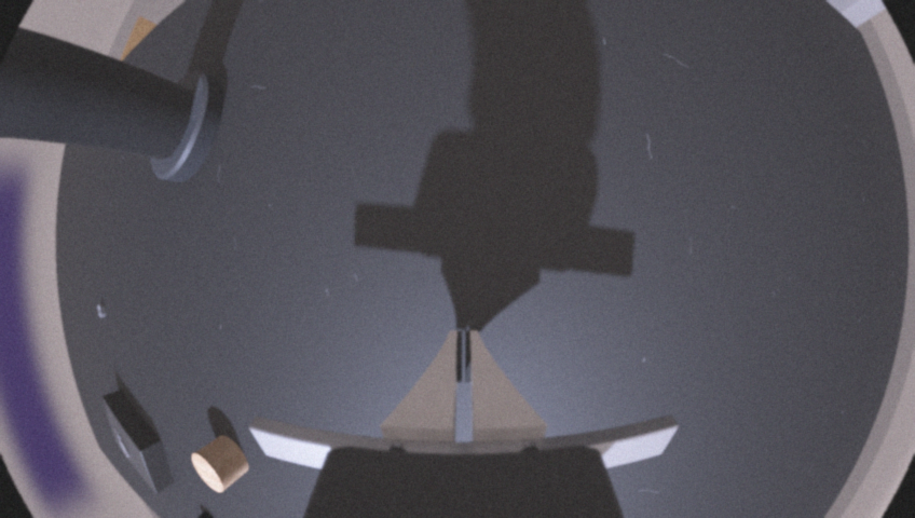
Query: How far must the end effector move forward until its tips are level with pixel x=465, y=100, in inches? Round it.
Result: around 2 in
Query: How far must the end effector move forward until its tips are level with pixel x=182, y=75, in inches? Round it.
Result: around 4 in
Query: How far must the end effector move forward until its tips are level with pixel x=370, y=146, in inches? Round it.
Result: around 2 in
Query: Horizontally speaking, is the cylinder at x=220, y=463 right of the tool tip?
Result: nope
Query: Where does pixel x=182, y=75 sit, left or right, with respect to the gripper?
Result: left
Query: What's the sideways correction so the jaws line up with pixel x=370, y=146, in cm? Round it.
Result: left 5 cm
